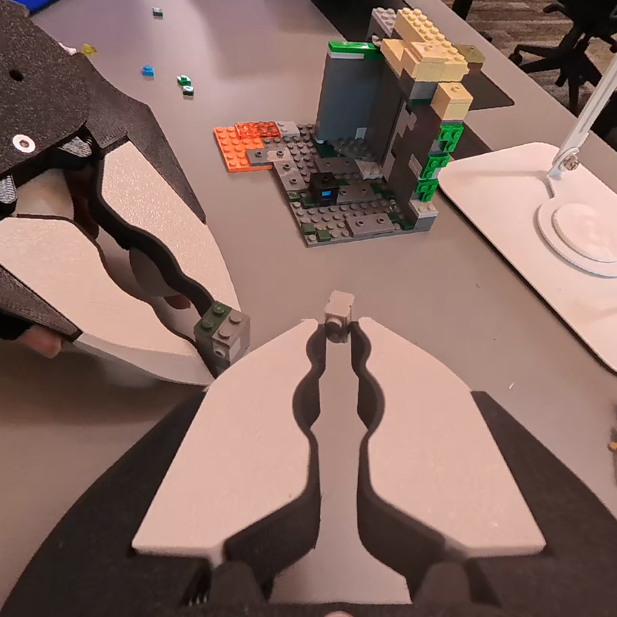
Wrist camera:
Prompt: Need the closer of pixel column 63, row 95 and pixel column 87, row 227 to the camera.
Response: pixel column 63, row 95

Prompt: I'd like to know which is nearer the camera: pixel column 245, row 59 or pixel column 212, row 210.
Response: pixel column 212, row 210

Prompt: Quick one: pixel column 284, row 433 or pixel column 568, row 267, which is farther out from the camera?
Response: pixel column 568, row 267

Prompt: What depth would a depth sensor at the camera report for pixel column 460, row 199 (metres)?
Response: 0.328 meters

